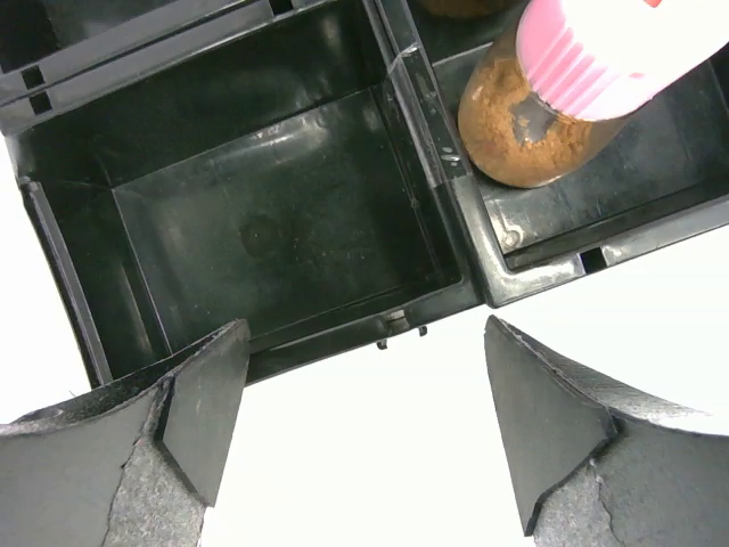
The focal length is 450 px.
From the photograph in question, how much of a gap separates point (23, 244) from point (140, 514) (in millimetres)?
224

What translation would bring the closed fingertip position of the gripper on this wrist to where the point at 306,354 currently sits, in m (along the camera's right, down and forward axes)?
(-0.021, 0.009, 0.006)

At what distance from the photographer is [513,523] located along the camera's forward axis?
0.224 meters

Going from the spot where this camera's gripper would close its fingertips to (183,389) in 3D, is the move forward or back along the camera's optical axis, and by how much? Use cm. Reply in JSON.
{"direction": "back", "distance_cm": 5.2}

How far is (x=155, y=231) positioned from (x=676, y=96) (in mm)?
269

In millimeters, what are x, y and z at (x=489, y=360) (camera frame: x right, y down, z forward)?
(38, 28, 144)

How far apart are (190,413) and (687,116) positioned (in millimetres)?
250

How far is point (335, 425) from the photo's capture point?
0.229 metres

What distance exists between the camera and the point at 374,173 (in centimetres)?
22.3

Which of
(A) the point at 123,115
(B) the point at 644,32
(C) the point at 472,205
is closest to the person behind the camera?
(B) the point at 644,32

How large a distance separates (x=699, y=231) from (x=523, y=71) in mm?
76

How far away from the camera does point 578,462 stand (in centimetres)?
8.3

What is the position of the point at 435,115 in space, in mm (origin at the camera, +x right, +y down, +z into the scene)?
(20, -49, 137)

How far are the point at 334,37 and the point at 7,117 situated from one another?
0.387 ft

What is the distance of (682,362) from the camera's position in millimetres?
217

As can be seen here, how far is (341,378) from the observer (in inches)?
8.98

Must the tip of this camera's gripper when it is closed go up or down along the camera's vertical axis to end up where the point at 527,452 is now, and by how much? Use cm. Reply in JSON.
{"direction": "down", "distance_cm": 2.5}

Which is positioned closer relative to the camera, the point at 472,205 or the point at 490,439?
the point at 472,205

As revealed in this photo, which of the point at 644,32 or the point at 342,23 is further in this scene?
the point at 342,23

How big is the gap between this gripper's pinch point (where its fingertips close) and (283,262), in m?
0.092

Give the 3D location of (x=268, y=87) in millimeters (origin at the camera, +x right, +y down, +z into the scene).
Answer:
(-43, -79, 186)

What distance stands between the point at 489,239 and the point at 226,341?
84 mm

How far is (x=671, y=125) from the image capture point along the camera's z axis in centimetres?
21.5

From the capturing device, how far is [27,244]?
0.780 ft

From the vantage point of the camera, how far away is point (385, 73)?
15.3cm

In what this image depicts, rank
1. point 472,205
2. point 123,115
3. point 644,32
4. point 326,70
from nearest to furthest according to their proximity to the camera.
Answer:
point 644,32 → point 472,205 → point 123,115 → point 326,70

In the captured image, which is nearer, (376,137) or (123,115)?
(123,115)
